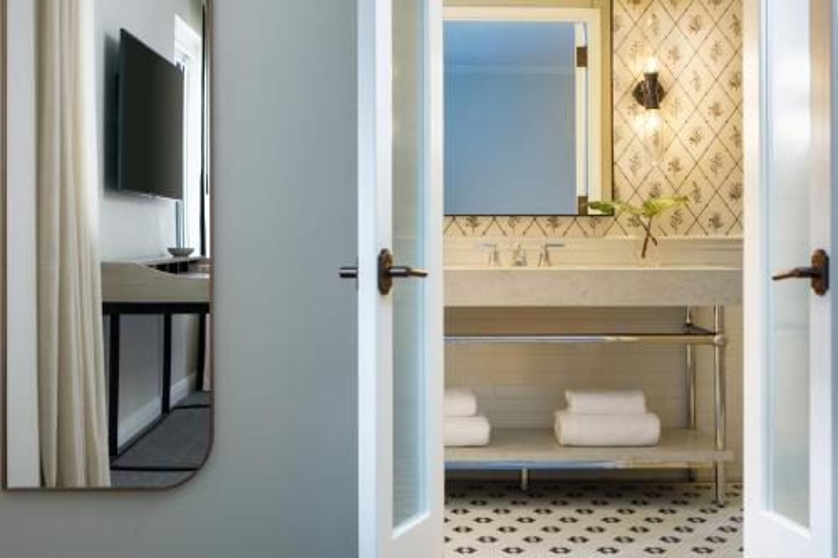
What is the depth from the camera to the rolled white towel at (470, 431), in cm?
360.2
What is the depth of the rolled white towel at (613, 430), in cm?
363.7
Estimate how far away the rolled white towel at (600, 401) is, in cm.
367.4
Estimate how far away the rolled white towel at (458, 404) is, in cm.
364.1
